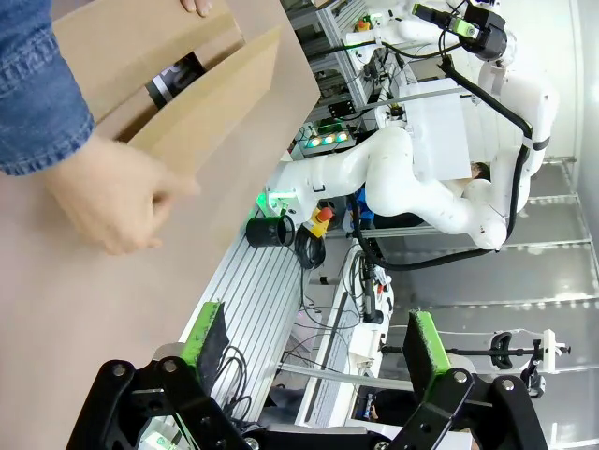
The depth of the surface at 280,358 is 95.9 centimetres.
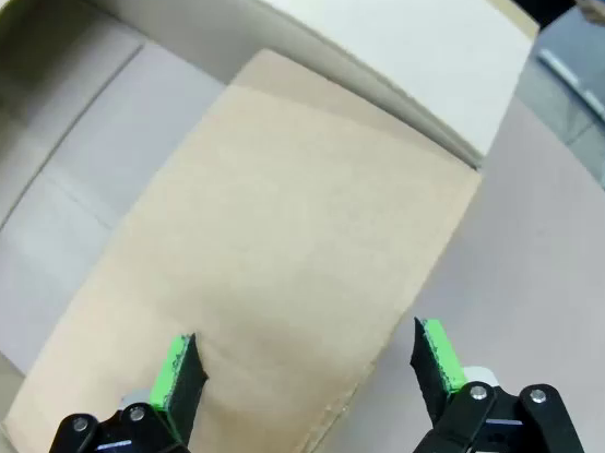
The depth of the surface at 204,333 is 14.4 centimetres.
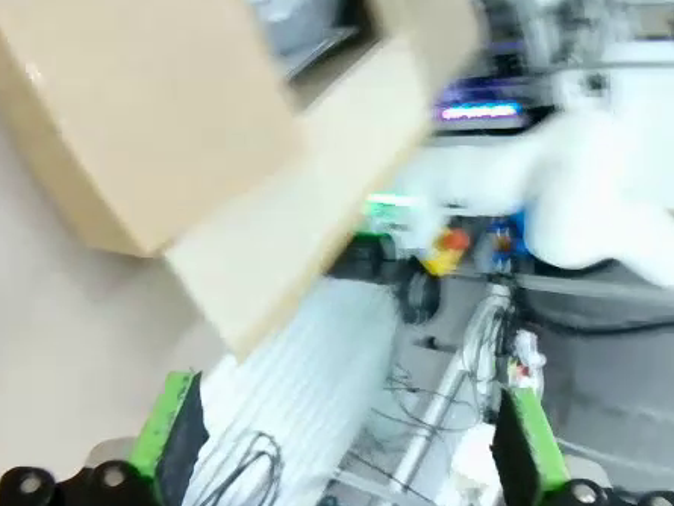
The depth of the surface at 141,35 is 30.1 centimetres.
